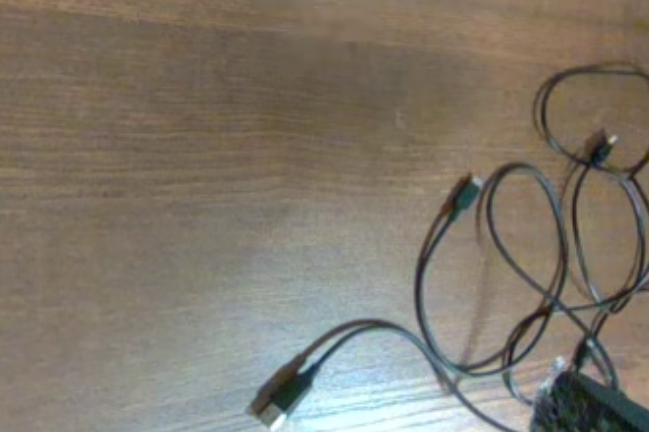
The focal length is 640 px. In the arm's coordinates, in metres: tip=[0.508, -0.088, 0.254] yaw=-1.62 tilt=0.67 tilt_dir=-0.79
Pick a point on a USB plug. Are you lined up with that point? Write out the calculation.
USB plug: at (277, 397)
Spot straight below the gripper: (6, 248)
Gap right in the image ≈ 0.165 m
Gap up in the image ≈ -0.100 m
Image right, in the arm's axes = (cos(yaw), sin(yaw)) = (cos(-1.62), sin(-1.62)) = (-0.049, -0.999)
Image up, in the arm's axes = (-sin(yaw), cos(yaw)) = (0.999, -0.049)
Move = gap right * image right + gap up * image up = 0.165 * (-0.049, -0.999) + (-0.100) * (0.999, -0.049) = (-0.108, -0.160) m
Target = tip + move = (0.508, -0.088) + (-0.108, -0.160) = (0.400, -0.248) m
Length of the move = sqrt((-0.108)^2 + (-0.160)^2) = 0.193 m
Lined up (within 0.02 m)? 0.193 >= 0.02, so no
